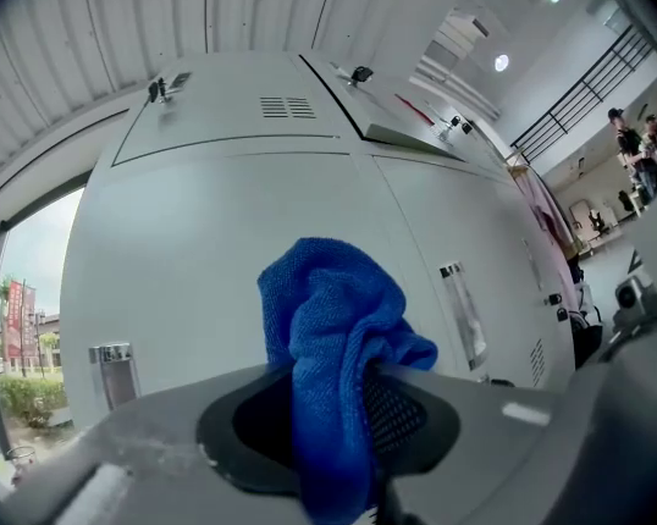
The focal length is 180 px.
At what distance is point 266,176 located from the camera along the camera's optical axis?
14.6 cm

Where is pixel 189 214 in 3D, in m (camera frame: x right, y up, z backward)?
(-0.103, 0.037, -0.115)

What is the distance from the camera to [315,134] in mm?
186

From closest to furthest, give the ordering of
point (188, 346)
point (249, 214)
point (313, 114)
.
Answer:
point (188, 346), point (249, 214), point (313, 114)

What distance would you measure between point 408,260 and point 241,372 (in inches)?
5.84

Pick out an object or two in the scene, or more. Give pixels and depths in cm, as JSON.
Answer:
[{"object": "blue cloth", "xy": [333, 313], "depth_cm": 9.2}, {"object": "grey locker door", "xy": [191, 253], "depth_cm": 10.7}]

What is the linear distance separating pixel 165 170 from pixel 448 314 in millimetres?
288

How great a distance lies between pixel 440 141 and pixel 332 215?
299 mm

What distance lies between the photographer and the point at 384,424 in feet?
0.236

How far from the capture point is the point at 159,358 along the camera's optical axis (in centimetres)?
7.9

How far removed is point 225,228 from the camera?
0.392 ft

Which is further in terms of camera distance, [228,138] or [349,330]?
[228,138]

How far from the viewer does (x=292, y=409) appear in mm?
80

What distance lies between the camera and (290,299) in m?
0.095

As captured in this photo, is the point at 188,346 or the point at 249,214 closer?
the point at 188,346

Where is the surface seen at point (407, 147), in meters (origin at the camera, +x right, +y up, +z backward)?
(0.116, 0.168, -0.235)

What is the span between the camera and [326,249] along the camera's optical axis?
0.325 feet

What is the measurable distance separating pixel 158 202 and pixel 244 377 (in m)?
0.146
